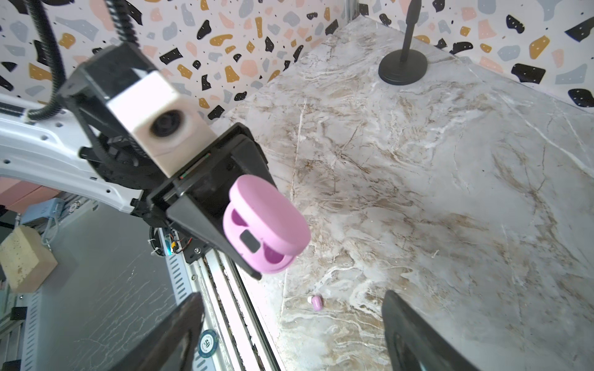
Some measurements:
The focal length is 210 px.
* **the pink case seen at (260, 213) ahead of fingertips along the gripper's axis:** 1.6 inches.
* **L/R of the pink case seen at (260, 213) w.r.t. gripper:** Left.
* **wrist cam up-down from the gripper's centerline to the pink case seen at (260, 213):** 0.7 inches up.
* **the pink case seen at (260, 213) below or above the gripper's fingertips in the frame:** Above.
